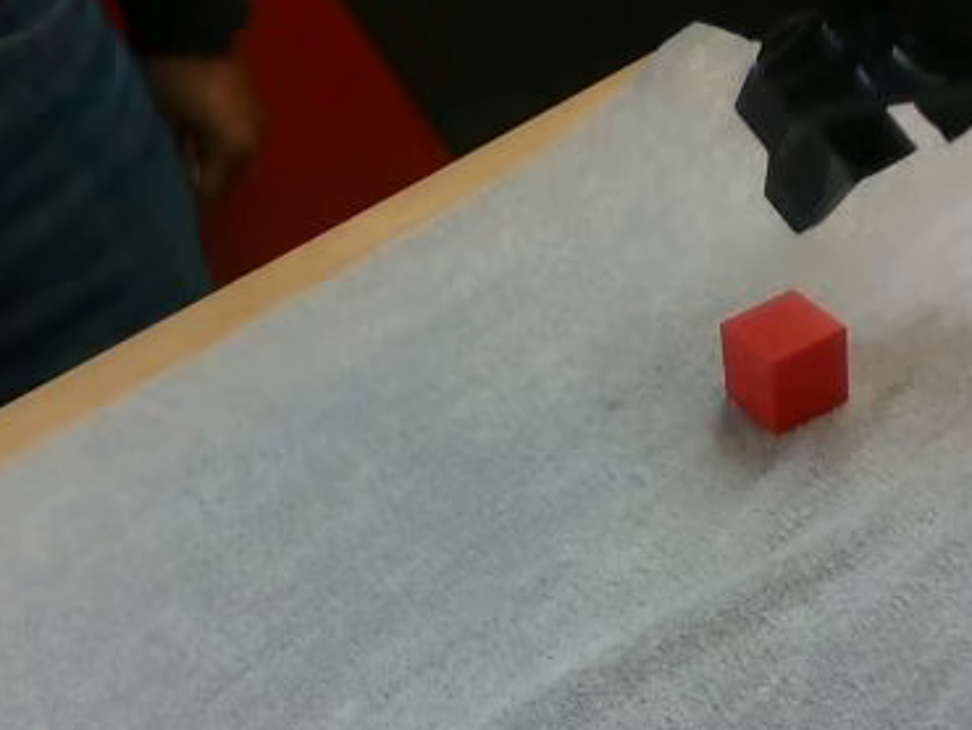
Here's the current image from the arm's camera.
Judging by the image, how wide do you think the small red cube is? 5.3 cm.
